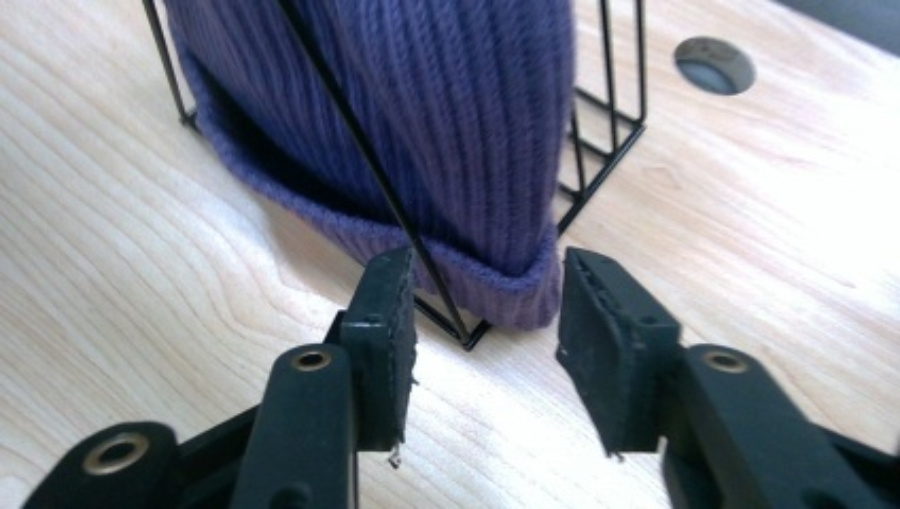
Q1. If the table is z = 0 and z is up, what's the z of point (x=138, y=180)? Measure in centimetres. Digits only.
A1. 0.0

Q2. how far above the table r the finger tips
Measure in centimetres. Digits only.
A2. 9.1

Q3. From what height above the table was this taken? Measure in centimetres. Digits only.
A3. 19.5

